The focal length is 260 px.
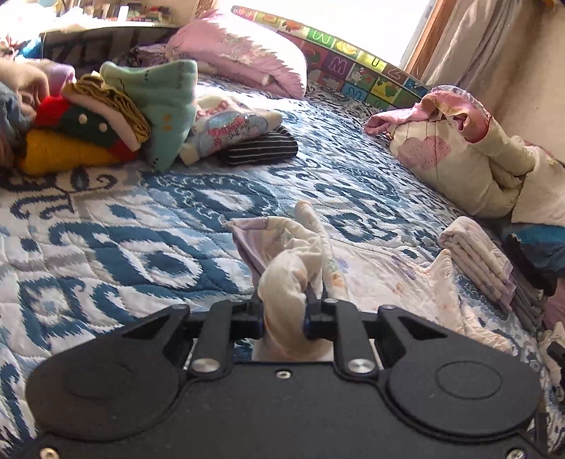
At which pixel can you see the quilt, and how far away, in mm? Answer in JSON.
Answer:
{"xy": [123, 229], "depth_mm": 256}

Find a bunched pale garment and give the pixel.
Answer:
(292, 262)

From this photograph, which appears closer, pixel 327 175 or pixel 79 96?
pixel 79 96

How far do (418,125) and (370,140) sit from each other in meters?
0.235

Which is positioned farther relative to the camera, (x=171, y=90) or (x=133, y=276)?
(x=171, y=90)

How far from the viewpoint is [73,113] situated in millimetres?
243

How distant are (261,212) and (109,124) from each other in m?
0.261

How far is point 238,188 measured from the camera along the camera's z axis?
394mm

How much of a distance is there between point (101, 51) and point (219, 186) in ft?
6.295

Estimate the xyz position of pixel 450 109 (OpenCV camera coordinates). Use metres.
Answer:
(0.549, -0.390, 0.677)

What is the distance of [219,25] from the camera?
859mm

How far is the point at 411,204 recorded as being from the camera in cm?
64.4

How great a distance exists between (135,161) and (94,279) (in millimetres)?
233

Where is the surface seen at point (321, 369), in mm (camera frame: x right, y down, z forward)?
(10, 36, 59)

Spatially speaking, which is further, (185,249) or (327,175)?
(327,175)

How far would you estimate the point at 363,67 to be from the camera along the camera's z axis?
136.8cm

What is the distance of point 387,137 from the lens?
123.9 cm

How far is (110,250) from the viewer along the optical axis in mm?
229

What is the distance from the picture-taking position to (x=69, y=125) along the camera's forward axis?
0.246 m
